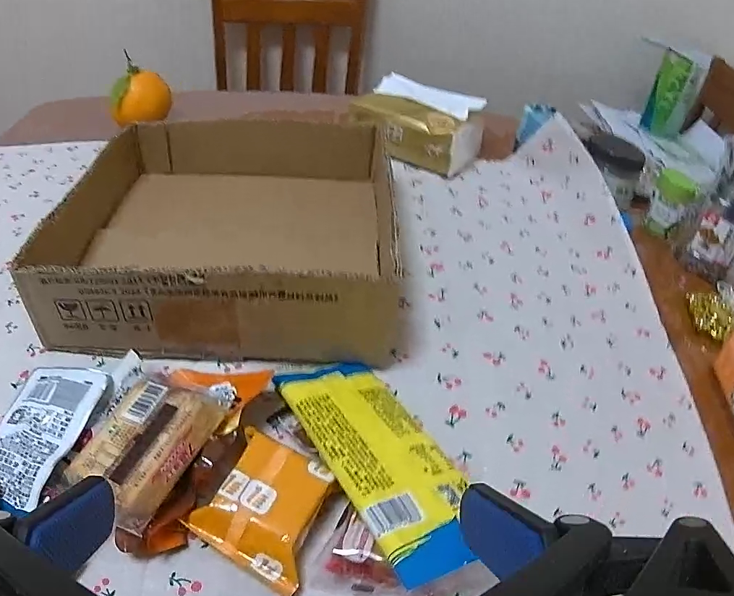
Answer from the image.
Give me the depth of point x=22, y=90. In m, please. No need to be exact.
1.28m from the camera.
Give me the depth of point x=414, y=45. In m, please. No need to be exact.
1.30m from the camera.
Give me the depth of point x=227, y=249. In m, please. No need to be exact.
0.42m from the camera.
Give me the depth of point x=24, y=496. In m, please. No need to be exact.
0.24m from the camera.
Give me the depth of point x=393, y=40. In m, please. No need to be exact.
1.29m from the camera.
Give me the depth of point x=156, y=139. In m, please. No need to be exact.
0.49m from the camera.
